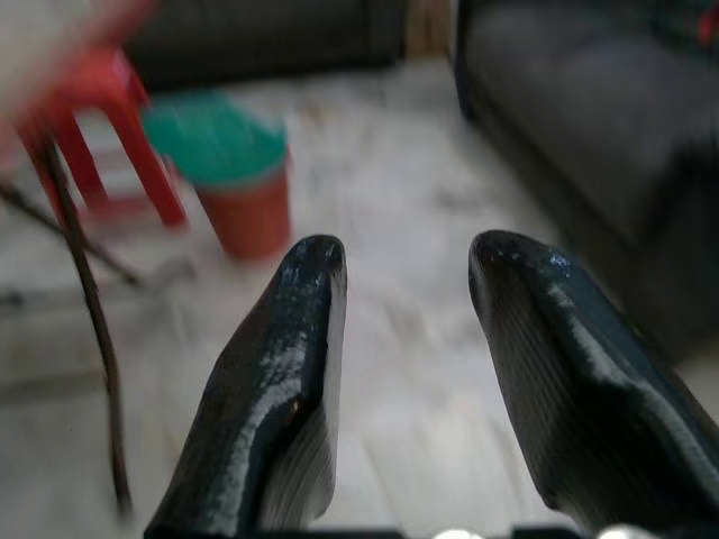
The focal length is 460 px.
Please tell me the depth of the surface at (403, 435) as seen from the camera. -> 87.5 cm
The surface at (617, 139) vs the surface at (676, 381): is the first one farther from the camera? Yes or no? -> yes
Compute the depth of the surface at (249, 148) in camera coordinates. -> 104.9 cm
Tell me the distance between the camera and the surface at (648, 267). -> 87.1 cm
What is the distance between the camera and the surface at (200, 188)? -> 104.9 cm
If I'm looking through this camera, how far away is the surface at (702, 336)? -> 82.3 cm
